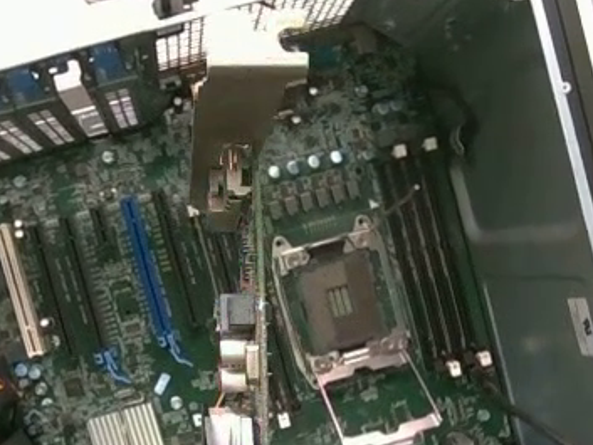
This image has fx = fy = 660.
Do you think point [526, 150] or point [217, 291] is closer to the camera?

Point [526, 150]

please estimate depth for the motherboard @ [93, 301]

41.1 centimetres

I'm wondering how far point [523, 281] is from the motherboard @ [93, 301].

26.1 centimetres

Point [506, 425] — depth?

45.2 centimetres

77 centimetres — is point [296, 20] closer than that to the camera? (Y/N)

Y

Point [192, 393]: more than 17 centimetres from the lens or not? (Y/N)

Y

